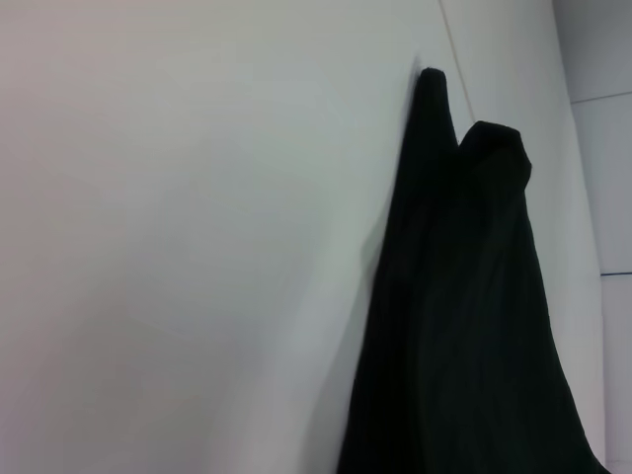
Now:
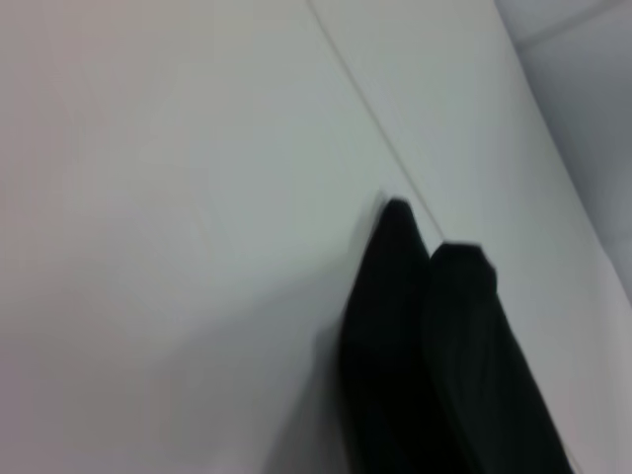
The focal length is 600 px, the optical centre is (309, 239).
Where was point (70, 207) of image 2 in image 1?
out of view
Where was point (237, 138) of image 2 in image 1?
out of view
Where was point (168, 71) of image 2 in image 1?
out of view
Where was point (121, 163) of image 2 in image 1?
out of view
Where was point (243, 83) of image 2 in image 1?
out of view
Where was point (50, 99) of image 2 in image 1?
out of view
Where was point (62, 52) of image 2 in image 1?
out of view
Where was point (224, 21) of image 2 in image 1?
out of view
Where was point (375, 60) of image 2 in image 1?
out of view
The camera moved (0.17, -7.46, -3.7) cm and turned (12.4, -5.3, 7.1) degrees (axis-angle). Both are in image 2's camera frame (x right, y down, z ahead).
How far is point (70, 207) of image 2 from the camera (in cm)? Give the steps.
In image 1: out of view, so can't triangulate
Estimated depth ≈ 16.5 cm
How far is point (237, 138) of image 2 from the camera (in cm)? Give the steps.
In image 1: out of view, so can't triangulate
Estimated depth ≈ 24.0 cm
